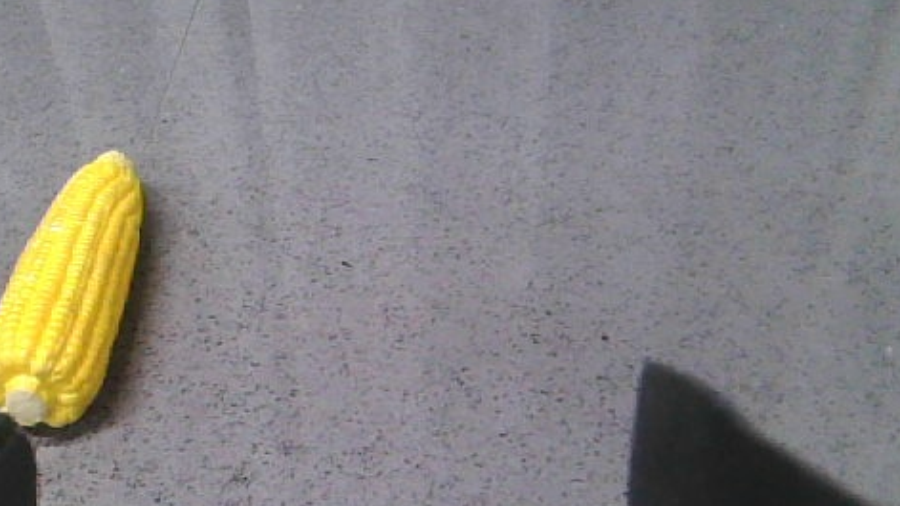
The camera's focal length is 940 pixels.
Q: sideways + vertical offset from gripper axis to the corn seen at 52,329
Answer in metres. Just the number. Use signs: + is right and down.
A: (-0.110, 0.100)
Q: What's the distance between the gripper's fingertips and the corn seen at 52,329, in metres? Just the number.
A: 0.275
